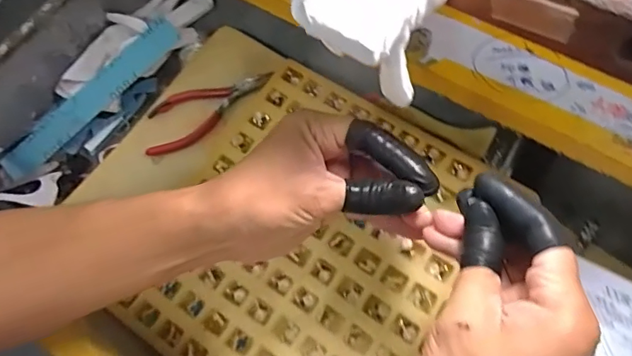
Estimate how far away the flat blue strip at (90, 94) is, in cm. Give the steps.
Endpoints: (0, 181), (173, 25)
Real span ≈ 22.3 cm
Span in pixels = √((173 − 0)² + (181 − 25)²) = 233 px
Focal length ≈ 500 px
Depth = focal length × real span / span in pixels = 500 × 22.3 / 233 = 47.9 cm
